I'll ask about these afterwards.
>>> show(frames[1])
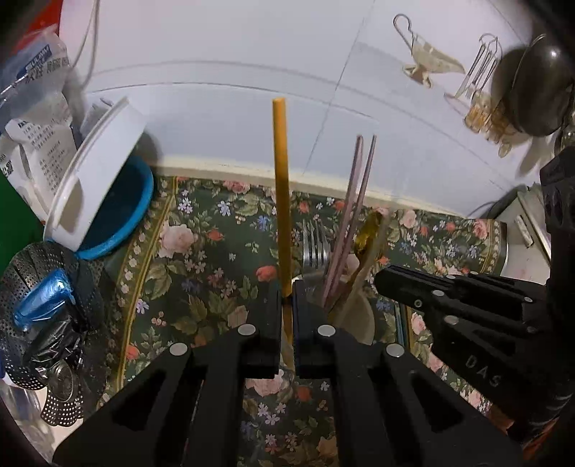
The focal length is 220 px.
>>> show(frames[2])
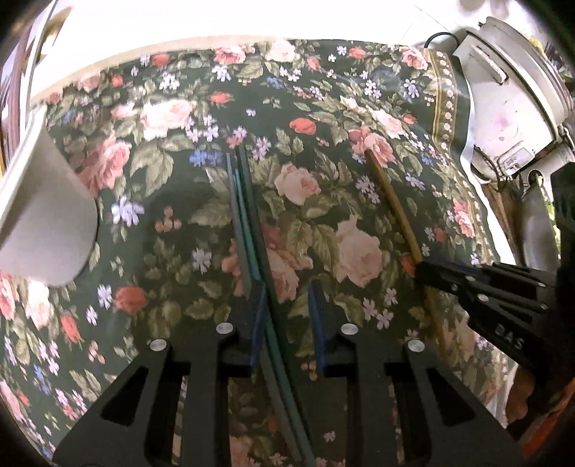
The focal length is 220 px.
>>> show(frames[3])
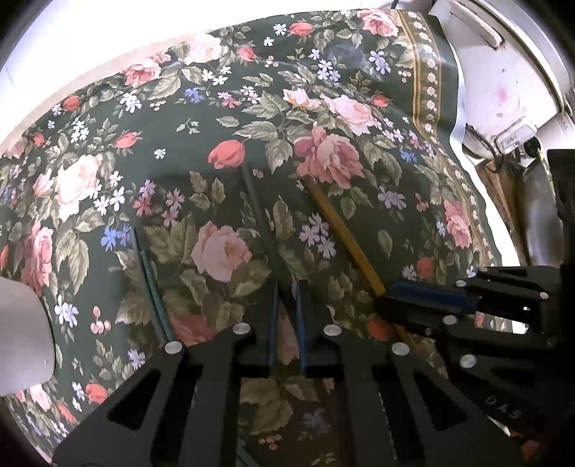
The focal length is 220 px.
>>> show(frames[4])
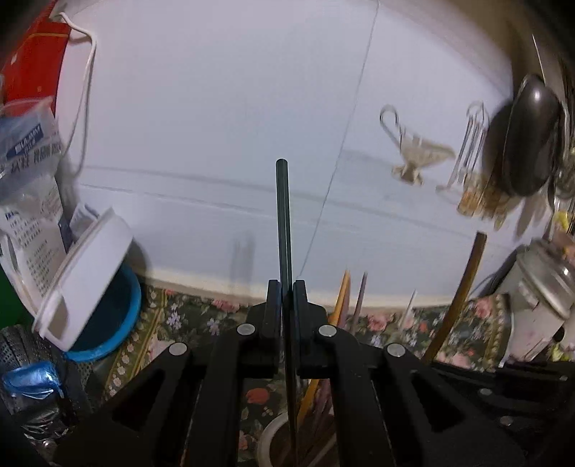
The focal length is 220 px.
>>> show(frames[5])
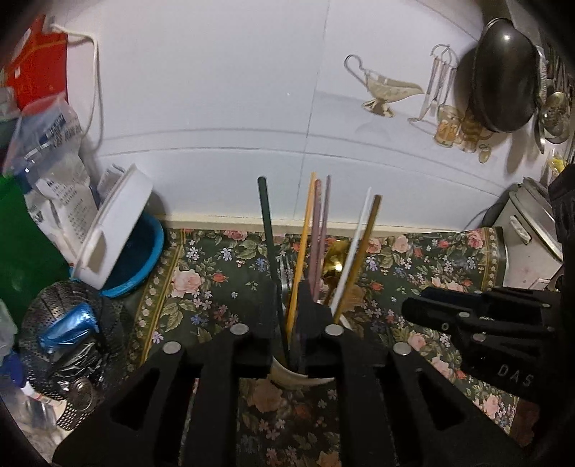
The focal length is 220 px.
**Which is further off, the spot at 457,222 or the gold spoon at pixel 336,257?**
The spot at 457,222

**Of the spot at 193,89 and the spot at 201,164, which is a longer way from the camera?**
The spot at 201,164

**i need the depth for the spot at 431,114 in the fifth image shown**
About 26.3 cm

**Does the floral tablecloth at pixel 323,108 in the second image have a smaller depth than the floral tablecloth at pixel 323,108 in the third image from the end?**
Nope

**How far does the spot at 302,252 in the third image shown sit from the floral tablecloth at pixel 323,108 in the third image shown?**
About 14.1 cm

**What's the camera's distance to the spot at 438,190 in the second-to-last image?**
About 25.5 cm

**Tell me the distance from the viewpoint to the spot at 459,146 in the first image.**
About 27.8 cm

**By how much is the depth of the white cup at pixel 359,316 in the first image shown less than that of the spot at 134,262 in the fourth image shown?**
10.5 cm

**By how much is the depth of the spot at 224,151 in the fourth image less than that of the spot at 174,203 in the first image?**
8.2 cm

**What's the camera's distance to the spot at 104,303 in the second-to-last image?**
About 23.5 cm

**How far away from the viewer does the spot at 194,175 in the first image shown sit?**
About 31.3 cm

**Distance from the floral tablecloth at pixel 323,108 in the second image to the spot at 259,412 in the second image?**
About 28.0 cm

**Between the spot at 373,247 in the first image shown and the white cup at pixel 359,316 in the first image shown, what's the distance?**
About 6.4 cm

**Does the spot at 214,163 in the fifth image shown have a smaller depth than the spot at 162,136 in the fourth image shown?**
Nope

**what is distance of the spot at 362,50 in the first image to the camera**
About 18.2 cm

